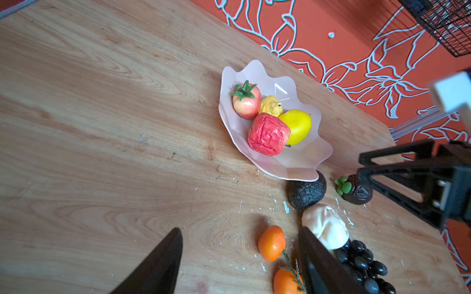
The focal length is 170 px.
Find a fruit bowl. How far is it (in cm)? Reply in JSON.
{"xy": [295, 163], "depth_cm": 31.8}
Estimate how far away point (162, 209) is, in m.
0.210
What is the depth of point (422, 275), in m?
0.384
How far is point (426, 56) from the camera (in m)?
0.551
